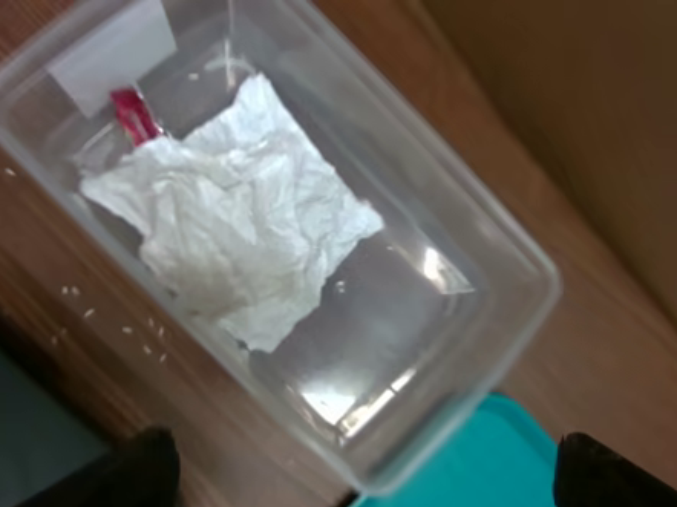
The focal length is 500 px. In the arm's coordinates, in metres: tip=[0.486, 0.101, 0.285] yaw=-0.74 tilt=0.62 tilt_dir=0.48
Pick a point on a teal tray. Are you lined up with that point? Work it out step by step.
Teal tray: pixel (475, 504)
Going straight down, the gripper lands at: (274, 367)
Gap right in the image ≈ 0.162 m
Gap up in the image ≈ -0.109 m
Image right, in the arm's axes = (cos(yaw), sin(yaw)) = (cos(-0.74), sin(-0.74)) = (0.738, -0.674)
Image up, in the arm's axes = (-sin(yaw), cos(yaw)) = (0.674, 0.738)
Move = gap right × image right + gap up × image up = 0.162 × (0.738, -0.674) + (-0.109) × (0.674, 0.738) = (0.046, -0.190) m
Goal = tip + move = (0.486, 0.101) + (0.046, -0.190) = (0.532, -0.089) m
Distance to move = √(0.046² + (-0.190)²) = 0.195 m
Lined up (within 0.02 m)? 0.195 ≥ 0.02, so no
